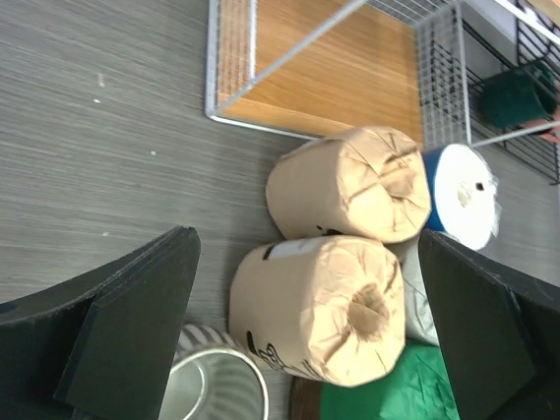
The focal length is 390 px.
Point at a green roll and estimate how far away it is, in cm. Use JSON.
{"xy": [414, 392], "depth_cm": 27.8}
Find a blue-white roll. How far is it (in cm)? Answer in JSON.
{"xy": [463, 183], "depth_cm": 39.2}
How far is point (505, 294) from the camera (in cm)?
8.3
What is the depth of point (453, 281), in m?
0.11
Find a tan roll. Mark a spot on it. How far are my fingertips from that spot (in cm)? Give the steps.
Where the fingertips would meet: at (307, 233), depth ≈ 14.9 cm
Tan roll: at (318, 302), depth ≈ 24.7 cm
Ahead = object depth − fingertip depth = 24.7 − 14.9 = 9.8 cm
Right of the fingertips ≈ 0.5 cm
Down from the fingertips ≈ 5.6 cm
Distance = √(ahead² + right² + down²) = √(9.8² + 0.5² + 5.6²) = 11.3 cm
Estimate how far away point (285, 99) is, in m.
0.39
